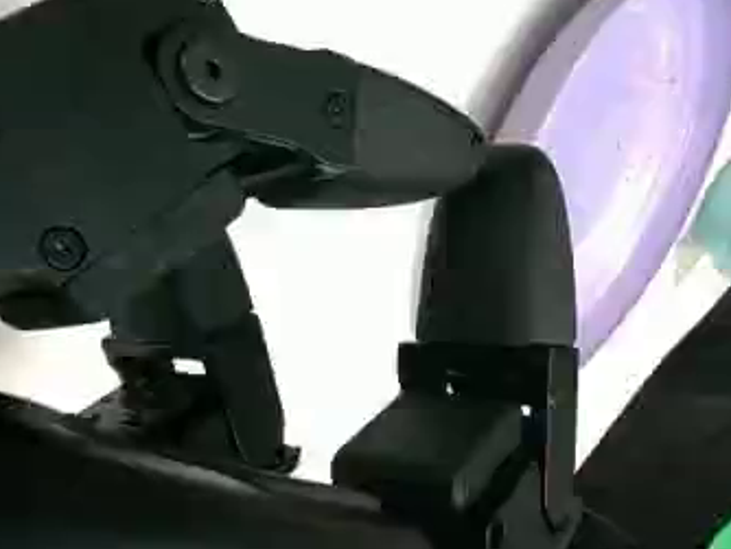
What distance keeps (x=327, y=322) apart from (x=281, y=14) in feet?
0.34

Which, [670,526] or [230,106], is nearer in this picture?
[230,106]

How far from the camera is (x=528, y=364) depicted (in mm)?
114

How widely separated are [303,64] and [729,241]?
0.49 metres

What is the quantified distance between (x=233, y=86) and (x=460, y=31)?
196 millimetres

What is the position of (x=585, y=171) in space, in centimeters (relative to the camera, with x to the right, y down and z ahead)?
(9.6, -4.5, 37.2)

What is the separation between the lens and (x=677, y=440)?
0.93 m

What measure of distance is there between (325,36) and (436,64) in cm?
5.1

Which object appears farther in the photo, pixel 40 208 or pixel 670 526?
pixel 670 526

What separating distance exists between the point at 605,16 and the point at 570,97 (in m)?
0.05

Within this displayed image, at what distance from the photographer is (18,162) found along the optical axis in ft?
0.23

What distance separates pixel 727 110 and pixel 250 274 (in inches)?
10.54

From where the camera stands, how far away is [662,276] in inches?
21.08

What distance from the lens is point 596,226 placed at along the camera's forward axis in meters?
0.40

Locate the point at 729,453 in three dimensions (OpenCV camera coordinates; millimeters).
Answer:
(404, 199, 906)

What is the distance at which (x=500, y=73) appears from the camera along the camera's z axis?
0.960 feet

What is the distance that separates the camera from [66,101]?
7.3 centimetres

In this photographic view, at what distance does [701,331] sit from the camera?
0.99 metres

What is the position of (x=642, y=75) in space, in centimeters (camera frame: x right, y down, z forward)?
(11.9, -8.6, 36.7)

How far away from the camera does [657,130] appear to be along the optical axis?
0.40m
